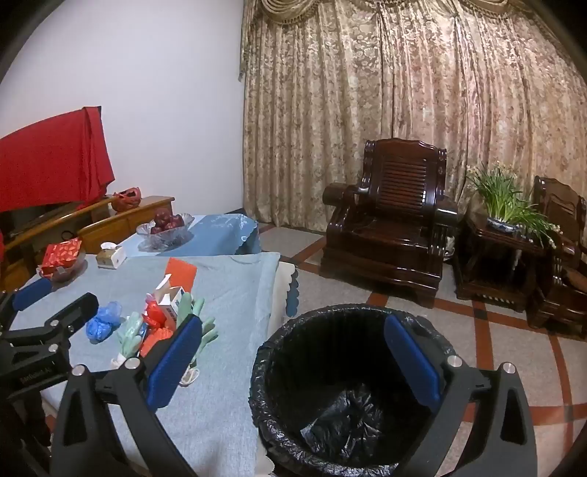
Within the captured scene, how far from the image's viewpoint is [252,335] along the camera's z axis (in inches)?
14.69

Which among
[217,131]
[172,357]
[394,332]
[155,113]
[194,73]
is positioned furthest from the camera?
[217,131]

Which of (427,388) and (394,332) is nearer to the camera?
(427,388)

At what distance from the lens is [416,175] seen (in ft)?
4.982

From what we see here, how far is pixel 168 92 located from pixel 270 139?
126.0 centimetres

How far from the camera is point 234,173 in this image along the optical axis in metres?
2.561

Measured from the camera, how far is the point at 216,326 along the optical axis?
16.53 inches

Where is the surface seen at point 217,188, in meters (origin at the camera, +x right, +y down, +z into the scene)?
(-0.865, -0.704, 2.402)

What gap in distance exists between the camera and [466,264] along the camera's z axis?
3.780 ft

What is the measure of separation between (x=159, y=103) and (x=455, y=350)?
2829mm

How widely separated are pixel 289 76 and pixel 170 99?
1.276m

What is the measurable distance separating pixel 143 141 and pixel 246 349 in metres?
2.015

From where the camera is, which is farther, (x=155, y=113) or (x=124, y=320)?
(x=155, y=113)

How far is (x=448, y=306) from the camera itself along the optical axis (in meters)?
1.141

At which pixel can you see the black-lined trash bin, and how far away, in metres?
[349,404], 0.428 metres

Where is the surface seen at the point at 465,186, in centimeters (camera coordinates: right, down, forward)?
(137.6, -51.2, 136.0)

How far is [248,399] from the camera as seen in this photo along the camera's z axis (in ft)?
0.862

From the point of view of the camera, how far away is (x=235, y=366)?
32.4 cm
